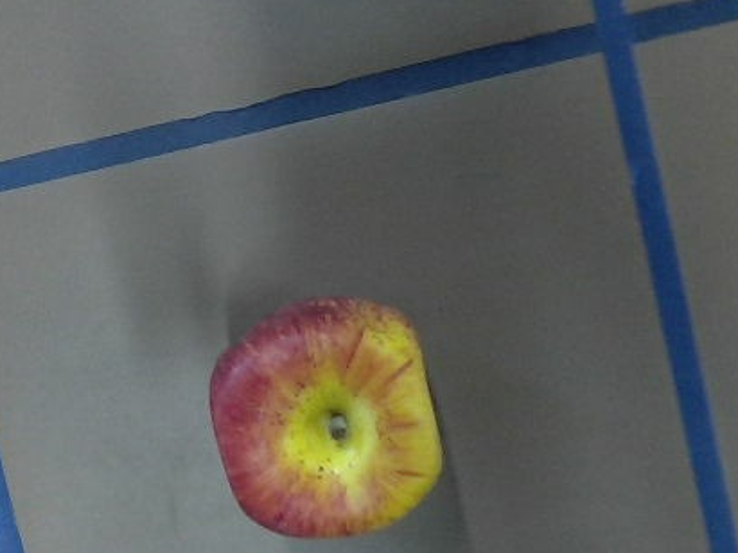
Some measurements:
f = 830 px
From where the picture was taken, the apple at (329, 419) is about 9 in away.
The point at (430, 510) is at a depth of 11 in.
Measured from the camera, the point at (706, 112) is 11 in away.
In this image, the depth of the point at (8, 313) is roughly 11 in.
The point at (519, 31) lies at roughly 11 in from the camera.
